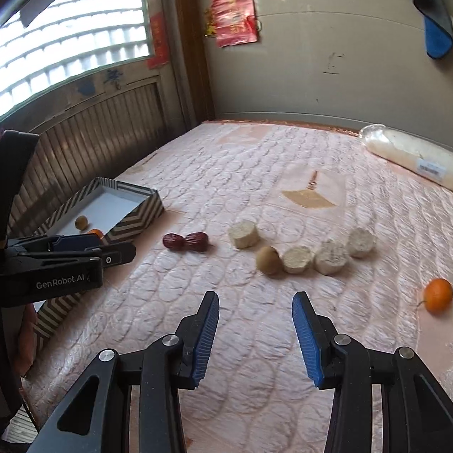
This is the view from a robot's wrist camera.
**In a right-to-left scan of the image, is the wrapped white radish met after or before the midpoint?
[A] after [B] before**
[B] before

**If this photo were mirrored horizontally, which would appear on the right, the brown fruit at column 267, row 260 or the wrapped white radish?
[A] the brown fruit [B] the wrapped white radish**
[A] the brown fruit

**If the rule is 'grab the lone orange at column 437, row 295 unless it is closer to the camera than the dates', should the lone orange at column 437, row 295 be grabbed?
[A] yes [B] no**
[B] no

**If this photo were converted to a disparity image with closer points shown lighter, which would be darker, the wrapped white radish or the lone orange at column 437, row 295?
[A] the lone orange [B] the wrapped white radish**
[B] the wrapped white radish

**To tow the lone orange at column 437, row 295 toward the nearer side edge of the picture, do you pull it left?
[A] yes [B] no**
[B] no

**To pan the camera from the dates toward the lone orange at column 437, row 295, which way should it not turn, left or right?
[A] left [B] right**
[A] left

